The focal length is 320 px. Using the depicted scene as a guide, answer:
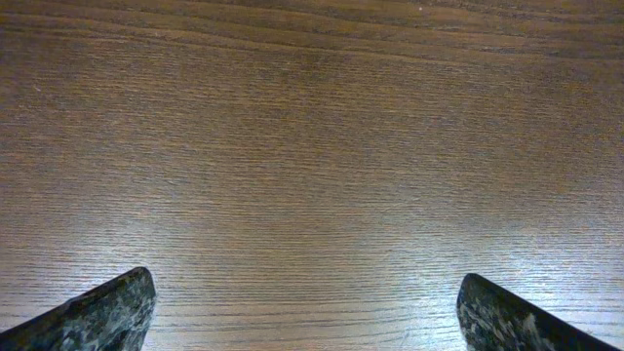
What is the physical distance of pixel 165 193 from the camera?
0.159 m

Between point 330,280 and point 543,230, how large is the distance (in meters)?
0.124

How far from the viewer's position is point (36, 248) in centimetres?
16.7

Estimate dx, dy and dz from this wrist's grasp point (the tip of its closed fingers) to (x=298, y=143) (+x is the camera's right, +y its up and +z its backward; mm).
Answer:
(-6, 49, -59)

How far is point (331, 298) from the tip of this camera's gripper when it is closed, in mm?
99

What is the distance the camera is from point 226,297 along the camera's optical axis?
0.597 ft

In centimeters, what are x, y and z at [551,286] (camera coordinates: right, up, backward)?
(14.5, -6.7, -19.0)

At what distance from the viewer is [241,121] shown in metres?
0.149

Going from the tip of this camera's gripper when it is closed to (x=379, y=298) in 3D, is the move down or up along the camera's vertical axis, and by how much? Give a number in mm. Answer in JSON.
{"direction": "down", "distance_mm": 39}

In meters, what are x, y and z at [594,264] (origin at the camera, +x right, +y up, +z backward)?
(0.167, -0.053, -0.186)

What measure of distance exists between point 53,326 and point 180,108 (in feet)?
0.345

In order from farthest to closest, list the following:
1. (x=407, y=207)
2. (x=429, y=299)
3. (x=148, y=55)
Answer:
(x=429, y=299) > (x=407, y=207) > (x=148, y=55)

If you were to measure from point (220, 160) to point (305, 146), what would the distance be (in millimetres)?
42

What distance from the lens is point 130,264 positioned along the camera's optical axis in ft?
0.565

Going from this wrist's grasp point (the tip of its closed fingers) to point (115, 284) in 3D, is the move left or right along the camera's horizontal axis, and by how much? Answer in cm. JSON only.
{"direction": "left", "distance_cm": 4.9}

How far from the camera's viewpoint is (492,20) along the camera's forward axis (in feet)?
0.456

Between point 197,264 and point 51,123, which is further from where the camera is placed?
point 197,264

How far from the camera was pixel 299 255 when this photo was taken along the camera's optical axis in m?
0.175

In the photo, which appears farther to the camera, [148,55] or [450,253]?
[450,253]

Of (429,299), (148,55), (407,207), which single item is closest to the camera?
(148,55)

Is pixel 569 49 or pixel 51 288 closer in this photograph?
pixel 569 49

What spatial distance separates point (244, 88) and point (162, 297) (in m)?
0.128

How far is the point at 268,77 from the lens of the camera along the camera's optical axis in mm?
143

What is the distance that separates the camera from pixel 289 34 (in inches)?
5.40

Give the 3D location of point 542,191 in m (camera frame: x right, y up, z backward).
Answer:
(0.123, -0.008, -0.168)

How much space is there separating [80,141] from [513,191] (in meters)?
0.220
